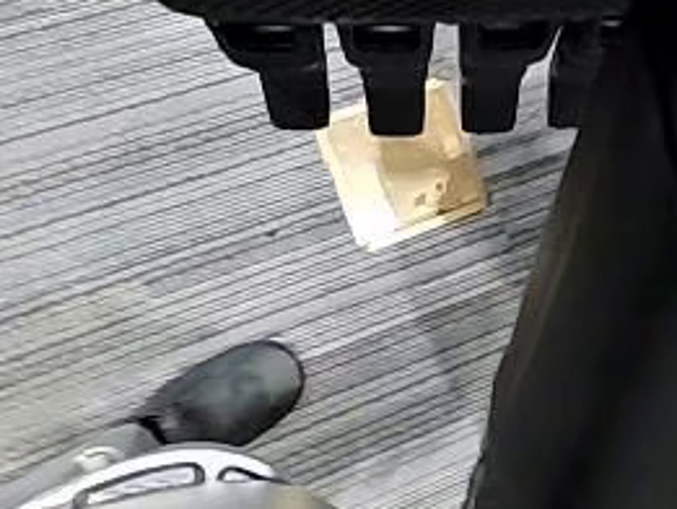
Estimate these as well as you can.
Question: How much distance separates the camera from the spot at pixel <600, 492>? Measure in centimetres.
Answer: 6.2

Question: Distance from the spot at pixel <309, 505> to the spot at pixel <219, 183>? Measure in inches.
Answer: 20.0

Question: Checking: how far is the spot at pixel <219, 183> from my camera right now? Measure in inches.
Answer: 24.4

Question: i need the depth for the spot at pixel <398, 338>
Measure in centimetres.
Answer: 62.2

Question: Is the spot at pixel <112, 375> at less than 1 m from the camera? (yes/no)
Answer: Yes.

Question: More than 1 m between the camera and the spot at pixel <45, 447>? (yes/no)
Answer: No.

